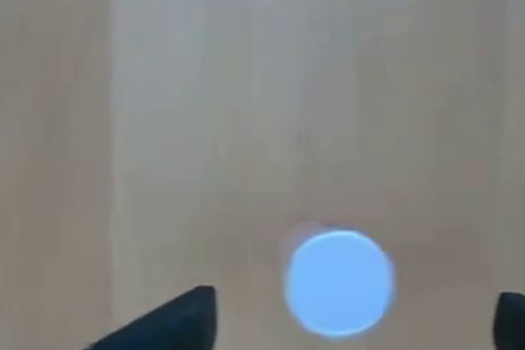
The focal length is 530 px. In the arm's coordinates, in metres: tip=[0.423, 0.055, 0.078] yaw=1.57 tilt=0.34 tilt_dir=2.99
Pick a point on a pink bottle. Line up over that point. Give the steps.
Pink bottle: pixel (339, 284)
Going straight down, the gripper lands at: (345, 298)
Offset right in the picture ≈ -0.002 m
Offset up in the picture ≈ 0.003 m
Picture right, in the arm's axes = (cos(yaw), sin(yaw)) = (cos(1.57), sin(1.57)) = (0.001, 1.000)
Picture up, in the arm's axes = (-sin(yaw), cos(yaw)) = (-1.000, 0.001)
Move = offset right · picture right + offset up · picture up = -0.002 · (0.001, 1.000) + 0.003 · (-1.000, 0.001) = (-0.003, -0.002) m
Target = tip + move = (0.423, 0.055) + (-0.003, -0.002) = (0.420, 0.053) m
Length of the move = √((-0.003)² + (-0.002)²) = 0.004 m
Lined up before moving (within 0.02 m)? 0.004 < 0.02, so yes
